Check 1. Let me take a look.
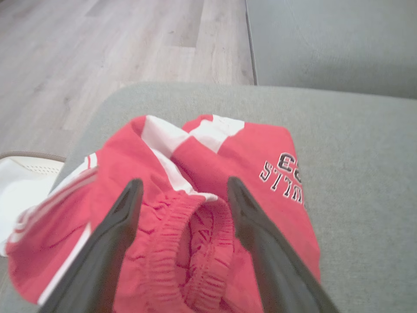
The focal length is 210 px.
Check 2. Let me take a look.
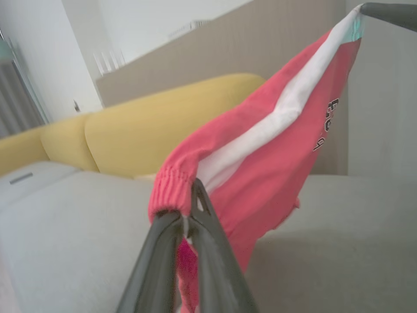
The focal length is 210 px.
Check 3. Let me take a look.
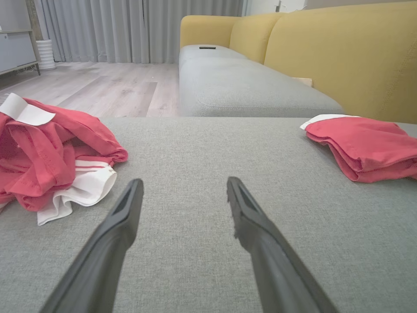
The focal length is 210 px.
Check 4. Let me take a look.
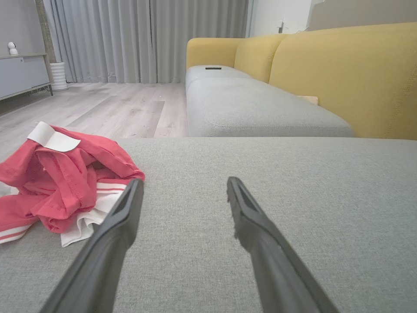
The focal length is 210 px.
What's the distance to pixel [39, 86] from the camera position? 232.4 cm
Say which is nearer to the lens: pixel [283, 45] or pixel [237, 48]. Pixel [283, 45]
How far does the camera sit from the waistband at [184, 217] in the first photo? 11.9 cm
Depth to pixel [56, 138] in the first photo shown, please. 72.5 cm
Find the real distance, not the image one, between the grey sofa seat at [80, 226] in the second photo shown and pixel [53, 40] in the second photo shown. 184.9 cm
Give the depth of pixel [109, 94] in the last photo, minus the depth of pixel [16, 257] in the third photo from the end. 218.3 cm
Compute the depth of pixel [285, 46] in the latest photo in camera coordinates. 150.6 cm
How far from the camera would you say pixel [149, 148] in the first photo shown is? 15.8 cm
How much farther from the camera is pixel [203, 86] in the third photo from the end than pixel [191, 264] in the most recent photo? 50.2 cm
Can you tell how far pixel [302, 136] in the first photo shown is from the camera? 27.9 cm
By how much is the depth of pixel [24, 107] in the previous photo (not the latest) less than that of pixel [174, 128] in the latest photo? 146.8 cm
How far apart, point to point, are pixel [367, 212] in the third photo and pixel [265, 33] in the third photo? 175.0 cm
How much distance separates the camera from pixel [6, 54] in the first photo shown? 100.6 cm
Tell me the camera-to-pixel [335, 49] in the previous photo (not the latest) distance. 95.1 cm
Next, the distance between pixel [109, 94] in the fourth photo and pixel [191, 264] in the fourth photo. 302.1 cm
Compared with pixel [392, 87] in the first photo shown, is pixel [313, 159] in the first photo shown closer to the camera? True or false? True
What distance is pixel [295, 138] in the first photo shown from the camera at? 27.8 cm
